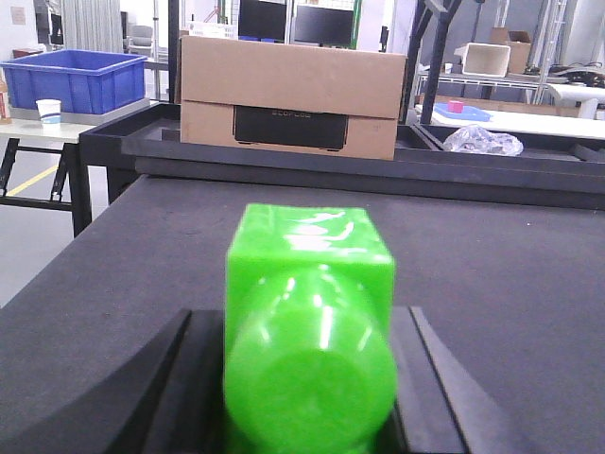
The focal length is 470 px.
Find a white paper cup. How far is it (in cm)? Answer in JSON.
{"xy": [47, 111], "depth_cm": 137.3}
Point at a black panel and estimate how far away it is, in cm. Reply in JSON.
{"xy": [290, 129], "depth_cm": 96.7}
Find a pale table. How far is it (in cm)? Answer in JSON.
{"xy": [66, 130], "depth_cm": 137.8}
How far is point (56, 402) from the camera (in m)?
0.41
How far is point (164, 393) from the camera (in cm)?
8.3
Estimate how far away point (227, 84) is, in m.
0.94
